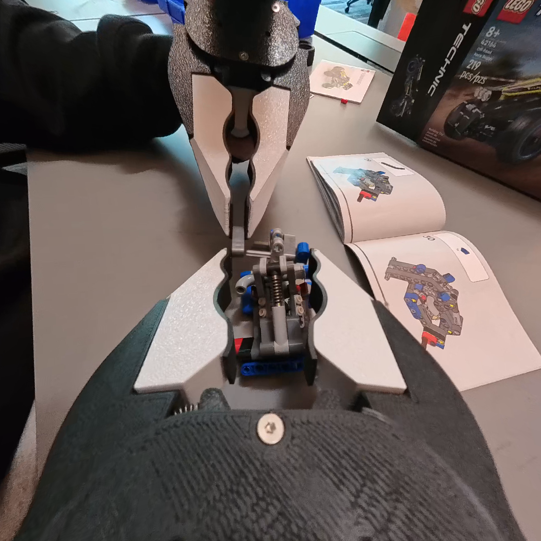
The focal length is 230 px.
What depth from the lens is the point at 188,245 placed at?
208 mm

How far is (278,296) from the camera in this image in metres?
0.130

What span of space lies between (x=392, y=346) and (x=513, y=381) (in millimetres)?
165

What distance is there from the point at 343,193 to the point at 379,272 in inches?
3.37

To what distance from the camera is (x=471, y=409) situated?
149 mm

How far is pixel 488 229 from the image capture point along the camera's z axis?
0.233 meters

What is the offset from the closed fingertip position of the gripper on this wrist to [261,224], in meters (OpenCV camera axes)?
(-0.009, -0.031, 0.073)

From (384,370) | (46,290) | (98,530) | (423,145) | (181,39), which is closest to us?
(98,530)

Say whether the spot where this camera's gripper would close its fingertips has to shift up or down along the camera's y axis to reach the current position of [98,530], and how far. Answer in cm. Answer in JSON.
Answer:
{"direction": "down", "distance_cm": 5.7}

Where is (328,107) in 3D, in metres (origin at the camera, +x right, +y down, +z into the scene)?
(0.091, -0.257, 0.357)

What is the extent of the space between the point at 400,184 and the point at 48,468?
11.34 inches

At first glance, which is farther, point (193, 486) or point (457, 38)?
point (457, 38)

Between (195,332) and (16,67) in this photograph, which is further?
(16,67)

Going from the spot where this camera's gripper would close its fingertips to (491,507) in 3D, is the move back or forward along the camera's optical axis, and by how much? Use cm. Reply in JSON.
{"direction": "back", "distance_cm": 11.0}

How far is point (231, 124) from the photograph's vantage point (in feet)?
0.514

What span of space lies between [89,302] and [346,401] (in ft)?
0.645

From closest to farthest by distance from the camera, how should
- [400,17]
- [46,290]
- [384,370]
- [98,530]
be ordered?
[98,530], [384,370], [46,290], [400,17]

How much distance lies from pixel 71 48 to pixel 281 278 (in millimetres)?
300

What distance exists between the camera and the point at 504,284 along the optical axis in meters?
0.199

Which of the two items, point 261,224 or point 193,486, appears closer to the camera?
point 193,486

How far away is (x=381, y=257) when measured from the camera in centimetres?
19.4

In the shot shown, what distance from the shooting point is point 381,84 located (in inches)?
15.96

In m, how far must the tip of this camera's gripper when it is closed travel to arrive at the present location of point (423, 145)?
0.294

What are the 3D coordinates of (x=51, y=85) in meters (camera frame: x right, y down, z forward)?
(-0.215, -0.183, 0.224)

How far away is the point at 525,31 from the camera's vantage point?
0.652 feet

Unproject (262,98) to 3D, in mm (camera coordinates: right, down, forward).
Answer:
(-6, -115, 151)

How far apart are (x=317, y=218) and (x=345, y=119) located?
212mm
